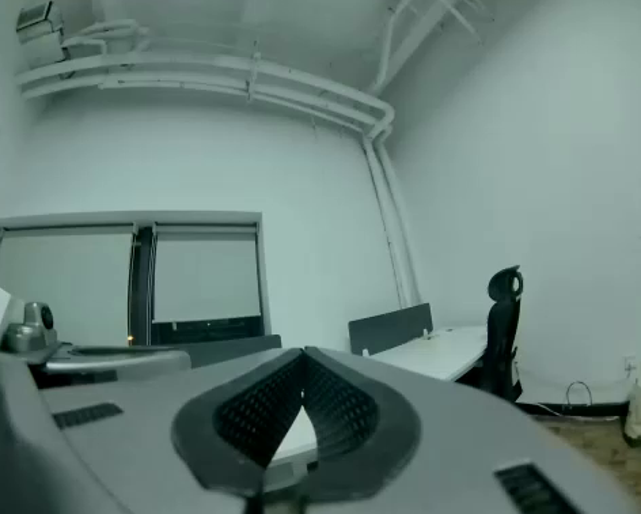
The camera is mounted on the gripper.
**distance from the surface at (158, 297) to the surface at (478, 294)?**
7.3 feet

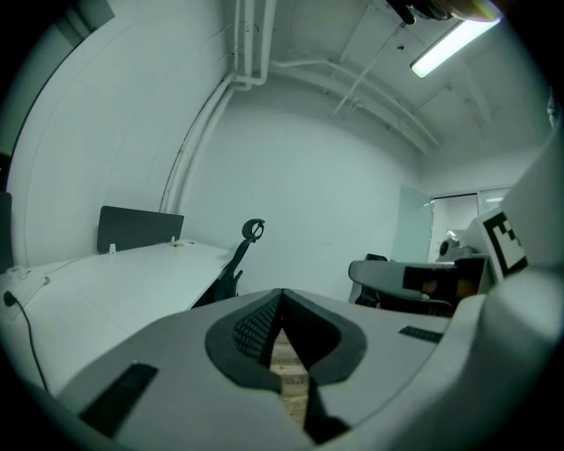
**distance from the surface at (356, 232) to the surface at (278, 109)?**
6.5 feet

